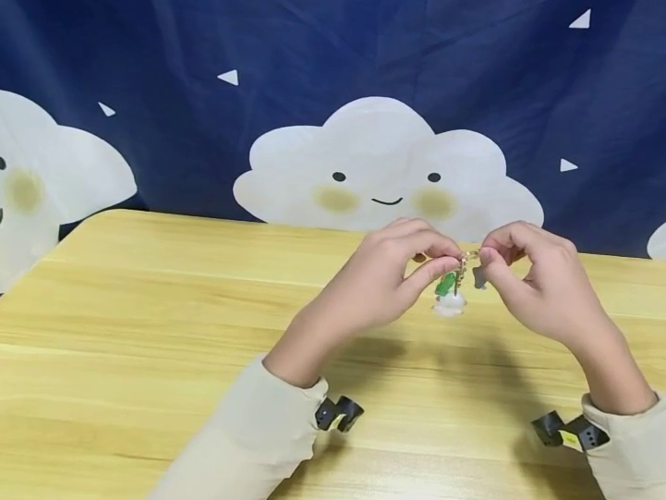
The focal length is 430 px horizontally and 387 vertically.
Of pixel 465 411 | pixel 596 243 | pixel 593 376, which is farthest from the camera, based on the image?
pixel 596 243

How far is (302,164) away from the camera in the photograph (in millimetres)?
595

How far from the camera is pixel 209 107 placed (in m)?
0.568

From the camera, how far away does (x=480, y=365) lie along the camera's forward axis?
0.508 m

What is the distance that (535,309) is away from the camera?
12.83 inches

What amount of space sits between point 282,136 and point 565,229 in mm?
437

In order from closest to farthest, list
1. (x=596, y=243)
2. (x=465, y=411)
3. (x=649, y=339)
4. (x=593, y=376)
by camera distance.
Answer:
(x=593, y=376)
(x=465, y=411)
(x=649, y=339)
(x=596, y=243)

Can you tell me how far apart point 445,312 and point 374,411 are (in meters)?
0.142

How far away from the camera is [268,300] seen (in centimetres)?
60.3

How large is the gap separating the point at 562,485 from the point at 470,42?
1.647 feet

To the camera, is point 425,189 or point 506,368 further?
point 425,189

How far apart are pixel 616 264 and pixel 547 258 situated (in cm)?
41.4

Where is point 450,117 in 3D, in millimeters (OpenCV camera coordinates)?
(139, -176, 495)

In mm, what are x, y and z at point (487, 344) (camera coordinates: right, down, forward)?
(193, 134, 529)

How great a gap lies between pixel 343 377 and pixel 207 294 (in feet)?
0.743

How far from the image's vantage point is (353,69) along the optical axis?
1.527 ft

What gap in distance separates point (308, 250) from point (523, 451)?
0.408 m

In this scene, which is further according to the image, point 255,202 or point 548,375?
point 255,202

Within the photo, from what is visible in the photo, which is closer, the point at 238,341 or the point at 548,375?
the point at 548,375

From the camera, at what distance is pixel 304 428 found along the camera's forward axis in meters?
0.353

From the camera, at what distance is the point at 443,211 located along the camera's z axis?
0.625 meters

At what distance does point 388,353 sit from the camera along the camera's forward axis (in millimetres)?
536

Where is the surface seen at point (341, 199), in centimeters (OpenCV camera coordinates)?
(1.2, -8.2, 64.4)
